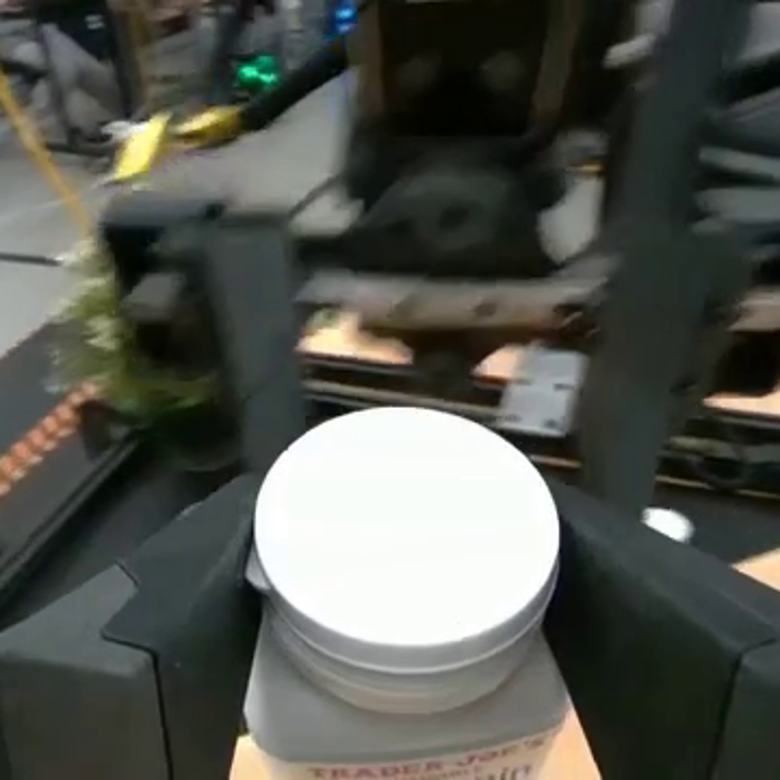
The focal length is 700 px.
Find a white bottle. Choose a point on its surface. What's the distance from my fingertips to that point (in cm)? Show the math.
Where the fingertips would meet: at (393, 519), depth: about 11.0 cm
White bottle: at (406, 683), depth: about 8.2 cm
Forward = object depth - fingertip depth = 8.2 - 11.0 = -2.8 cm
Right of the fingertips: about -0.1 cm
Down from the fingertips: about 1.5 cm
Distance = sqrt(forward^2 + right^2 + down^2) = sqrt((-2.8)^2 + (-0.1)^2 + 1.5^2) = 3.2 cm
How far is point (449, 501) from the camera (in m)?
0.091
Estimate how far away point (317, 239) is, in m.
0.182
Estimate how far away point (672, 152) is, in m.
0.156
